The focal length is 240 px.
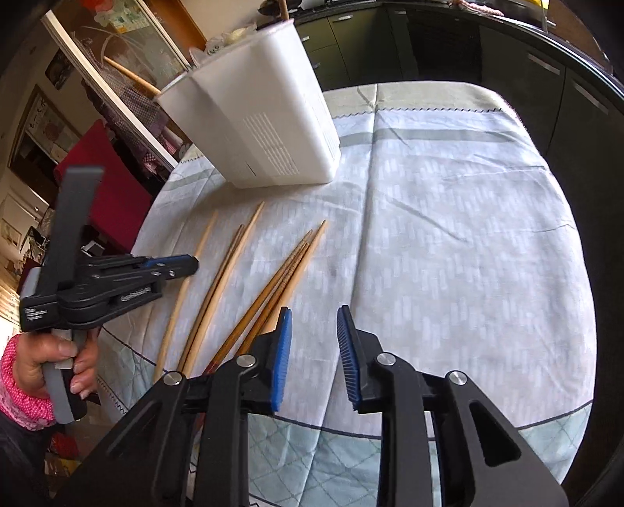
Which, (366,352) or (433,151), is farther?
(433,151)

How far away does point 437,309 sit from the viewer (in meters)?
0.147

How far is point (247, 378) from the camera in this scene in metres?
0.072

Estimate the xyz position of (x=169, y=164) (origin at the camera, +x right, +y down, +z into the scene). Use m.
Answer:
(-0.556, -0.369, 0.785)

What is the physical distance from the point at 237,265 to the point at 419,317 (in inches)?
6.68

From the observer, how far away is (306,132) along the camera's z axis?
0.178 metres

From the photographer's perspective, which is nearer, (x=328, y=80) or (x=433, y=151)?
(x=433, y=151)

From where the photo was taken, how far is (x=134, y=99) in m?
0.697

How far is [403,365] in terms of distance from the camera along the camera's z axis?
0.238 feet

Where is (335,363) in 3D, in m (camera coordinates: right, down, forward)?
(0.018, 0.074, 0.156)

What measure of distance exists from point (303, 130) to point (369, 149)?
0.313ft

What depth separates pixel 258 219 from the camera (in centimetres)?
24.7

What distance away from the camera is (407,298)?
0.158m

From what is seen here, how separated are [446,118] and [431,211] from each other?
155 millimetres

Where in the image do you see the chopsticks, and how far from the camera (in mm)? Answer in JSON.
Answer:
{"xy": [216, 299], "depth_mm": 216}

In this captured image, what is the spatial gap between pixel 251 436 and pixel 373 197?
0.229 meters

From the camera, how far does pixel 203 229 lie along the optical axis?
0.277m

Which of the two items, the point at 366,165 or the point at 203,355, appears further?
the point at 366,165
